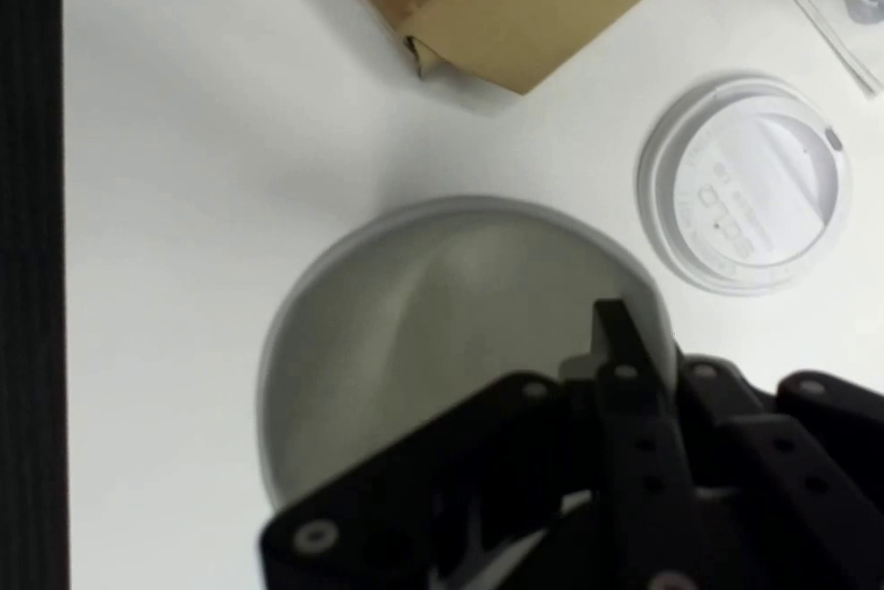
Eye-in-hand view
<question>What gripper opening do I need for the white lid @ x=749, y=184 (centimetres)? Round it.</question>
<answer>8</answer>
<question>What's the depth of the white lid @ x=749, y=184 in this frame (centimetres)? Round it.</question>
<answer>26</answer>
